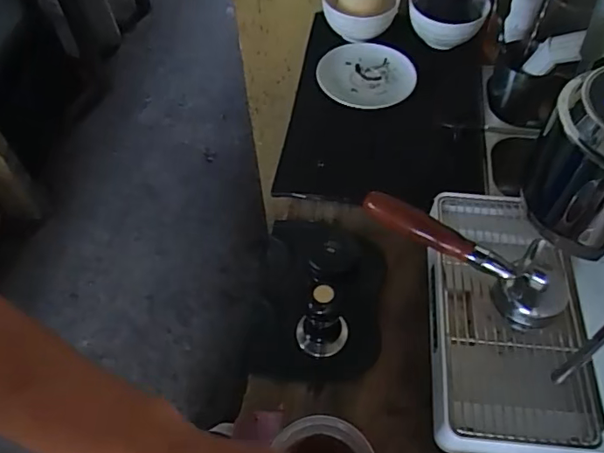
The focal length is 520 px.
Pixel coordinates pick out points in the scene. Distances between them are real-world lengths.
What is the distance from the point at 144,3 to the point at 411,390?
216.5 cm

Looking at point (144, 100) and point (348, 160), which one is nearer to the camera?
point (348, 160)

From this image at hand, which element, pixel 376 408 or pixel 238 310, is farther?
pixel 238 310

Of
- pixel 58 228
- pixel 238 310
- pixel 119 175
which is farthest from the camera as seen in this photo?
pixel 119 175

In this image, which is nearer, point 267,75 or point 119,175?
point 267,75

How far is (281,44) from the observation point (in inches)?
41.58

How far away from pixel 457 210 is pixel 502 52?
36.4 centimetres

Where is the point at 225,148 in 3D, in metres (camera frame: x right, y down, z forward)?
(-0.254, -0.262, 1.774)

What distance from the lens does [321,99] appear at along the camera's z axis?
81.1 centimetres

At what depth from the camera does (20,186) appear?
1.501 metres

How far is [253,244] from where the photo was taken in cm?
148.6

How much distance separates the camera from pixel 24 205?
1531 mm

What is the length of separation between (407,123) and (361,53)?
16.7 centimetres

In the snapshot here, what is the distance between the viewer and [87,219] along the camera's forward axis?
1.636 metres

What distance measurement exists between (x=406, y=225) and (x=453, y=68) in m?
0.547

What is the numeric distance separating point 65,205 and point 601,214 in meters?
1.572

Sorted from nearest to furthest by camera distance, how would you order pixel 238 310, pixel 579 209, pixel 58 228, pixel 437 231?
pixel 579 209 < pixel 437 231 < pixel 238 310 < pixel 58 228

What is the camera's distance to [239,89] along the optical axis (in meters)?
1.846

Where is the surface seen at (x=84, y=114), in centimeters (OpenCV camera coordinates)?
(-72.6, -37.2, 178.9)

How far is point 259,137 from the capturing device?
121.1cm

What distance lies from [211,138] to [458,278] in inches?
54.19

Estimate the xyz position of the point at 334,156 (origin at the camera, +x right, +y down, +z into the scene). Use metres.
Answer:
(0.051, -0.109, 0.825)

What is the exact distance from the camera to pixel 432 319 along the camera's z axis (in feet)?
1.772
